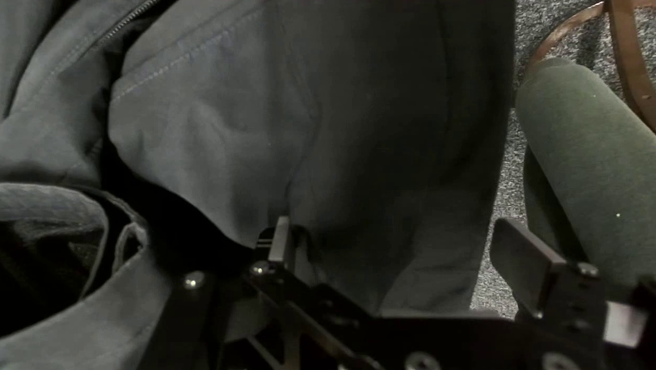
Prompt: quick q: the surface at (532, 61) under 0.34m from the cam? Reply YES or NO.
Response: NO

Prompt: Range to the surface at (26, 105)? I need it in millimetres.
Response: 163mm

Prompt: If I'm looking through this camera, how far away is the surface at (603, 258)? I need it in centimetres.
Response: 23.9cm

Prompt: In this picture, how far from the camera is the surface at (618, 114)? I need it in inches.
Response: 12.8in

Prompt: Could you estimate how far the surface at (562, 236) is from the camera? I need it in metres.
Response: 0.294m

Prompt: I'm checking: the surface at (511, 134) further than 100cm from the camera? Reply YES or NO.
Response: NO

